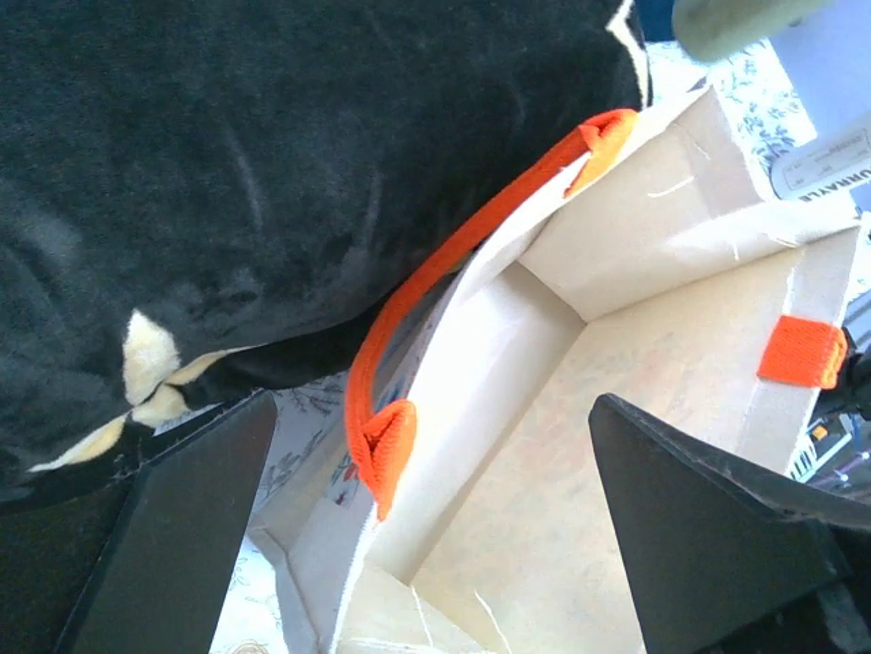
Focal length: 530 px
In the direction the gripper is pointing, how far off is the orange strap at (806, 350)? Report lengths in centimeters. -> 8.7 cm
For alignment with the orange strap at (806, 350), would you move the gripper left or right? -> right
